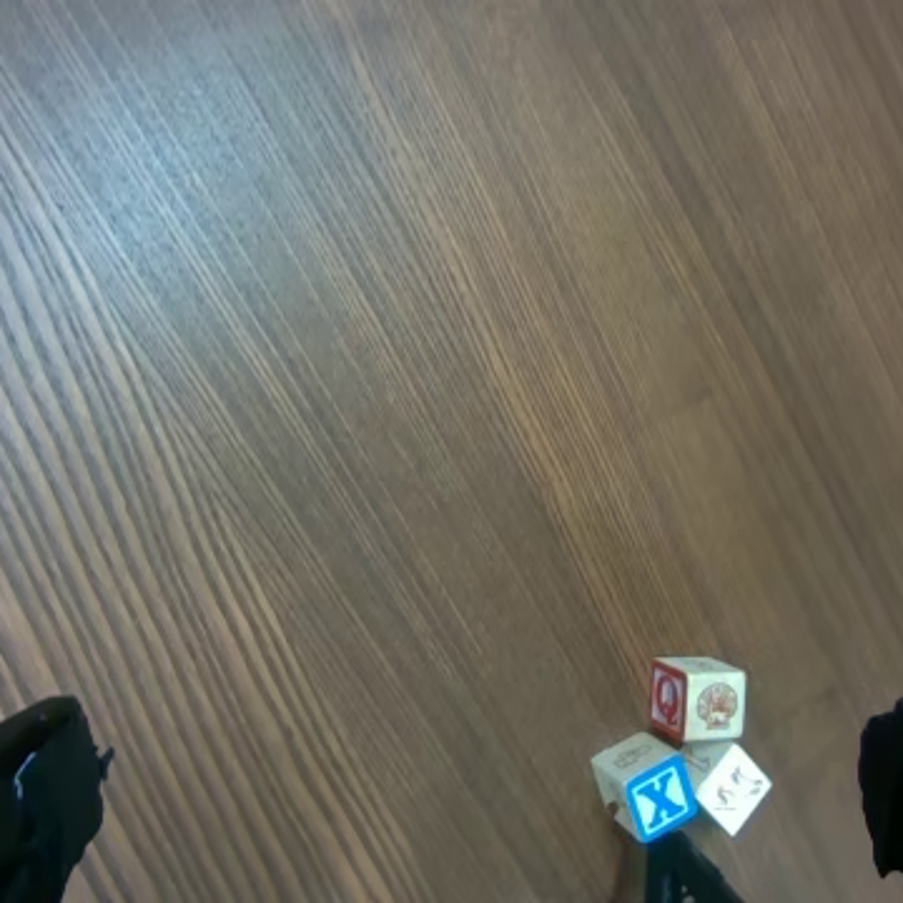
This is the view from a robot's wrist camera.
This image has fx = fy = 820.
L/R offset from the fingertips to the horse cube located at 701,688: Right 90 millimetres.
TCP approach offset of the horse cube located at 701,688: 199 millimetres.
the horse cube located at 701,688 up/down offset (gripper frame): Down 173 millimetres.
